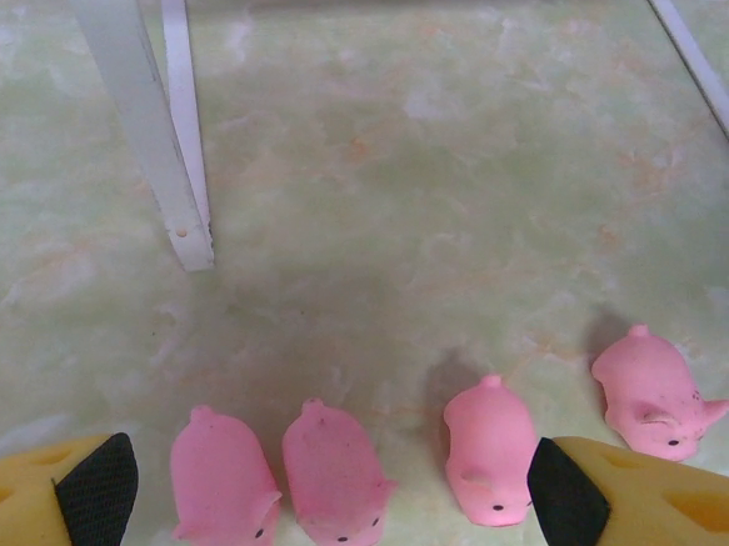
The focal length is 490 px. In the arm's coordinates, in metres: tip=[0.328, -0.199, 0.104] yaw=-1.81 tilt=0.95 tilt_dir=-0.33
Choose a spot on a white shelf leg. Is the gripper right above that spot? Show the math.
White shelf leg: pixel (105, 0)
Going straight down, the gripper lands at: (309, 456)
Error right in the picture ≈ -0.046 m
Error up in the picture ≈ 0.068 m
Picture right, in the arm's axes = (cos(yaw), sin(yaw)) = (cos(-1.81), sin(-1.81)) = (-0.237, -0.972)
Picture up, in the arm's axes = (-sin(yaw), cos(yaw)) = (0.972, -0.237)
Move = error right * picture right + error up * picture up = -0.046 * (-0.237, -0.972) + 0.068 * (0.972, -0.237) = (0.077, 0.029) m
Target = tip + move = (0.328, -0.199) + (0.077, 0.029) = (0.405, -0.170) m
Distance to move = sqrt(0.077^2 + 0.029^2) = 0.082 m
Lined up (within 0.02 m)? 0.082 >= 0.02, so no
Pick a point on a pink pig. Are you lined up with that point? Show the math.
Pink pig: pixel (226, 495)
Going straight down, the gripper lands at: (309, 456)
Error right in the picture ≈ -0.024 m
Error up in the picture ≈ -0.012 m
Picture right, in the arm's axes = (cos(yaw), sin(yaw)) = (cos(-1.81), sin(-1.81)) = (-0.237, -0.972)
Picture up, in the arm's axes = (-sin(yaw), cos(yaw)) = (0.972, -0.237)
Move = error right * picture right + error up * picture up = -0.024 * (-0.237, -0.972) + (-0.012) * (0.972, -0.237) = (-0.006, 0.026) m
Target = tip + move = (0.328, -0.199) + (-0.006, 0.026) = (0.322, -0.173) m
Distance to move = sqrt((-0.006)^2 + 0.026^2) = 0.027 m
Lined up (within 0.02 m)? 0.027 >= 0.02, so no
